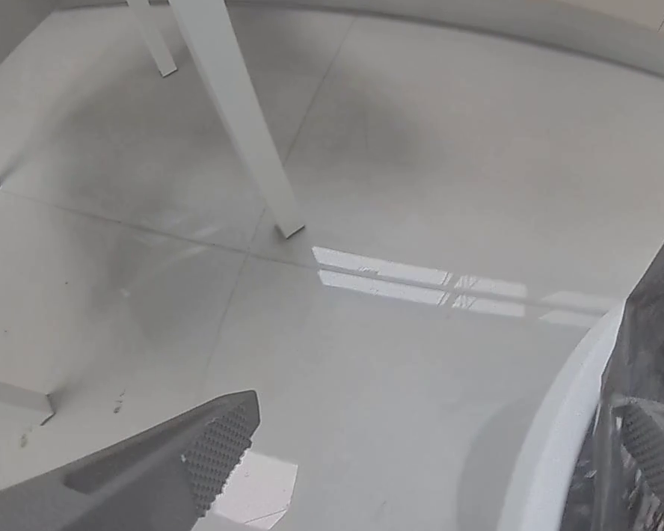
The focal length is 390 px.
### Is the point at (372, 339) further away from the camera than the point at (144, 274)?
no

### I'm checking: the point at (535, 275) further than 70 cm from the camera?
no

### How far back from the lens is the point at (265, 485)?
roughly 32.6 cm

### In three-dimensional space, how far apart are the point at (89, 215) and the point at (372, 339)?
roughly 38.4 cm

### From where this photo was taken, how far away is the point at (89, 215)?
roughly 46.9 cm

